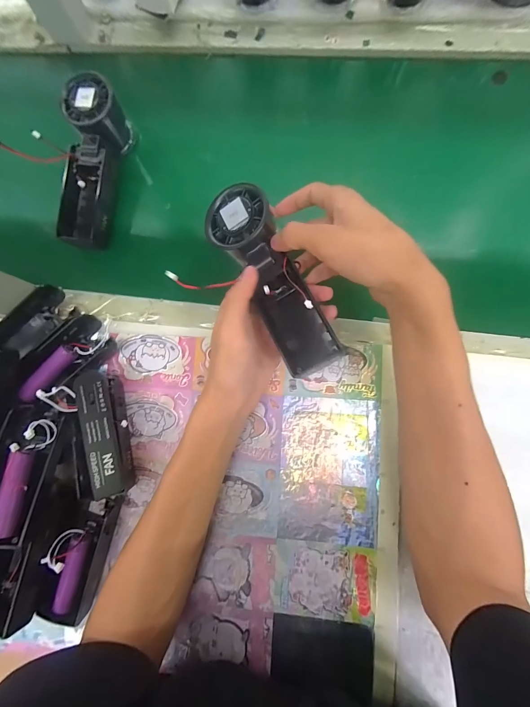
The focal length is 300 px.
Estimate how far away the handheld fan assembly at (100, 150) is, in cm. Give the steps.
Edge pixels: (99, 73), (91, 249)
True size ≈ 18.7 cm
Size in the image = √((99 - 91)² + (249 - 73)²) = 176 px
Depth = focal length × true size / size in the image = 300 × 18.7 / 176 = 31.9 cm
